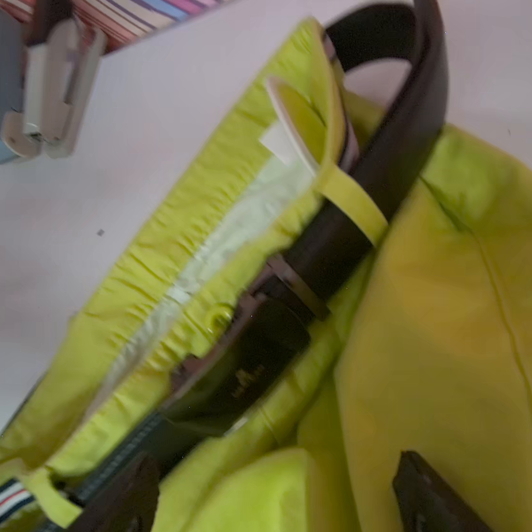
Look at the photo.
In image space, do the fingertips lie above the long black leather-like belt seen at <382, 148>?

no

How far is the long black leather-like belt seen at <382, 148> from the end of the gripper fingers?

13.1 centimeters

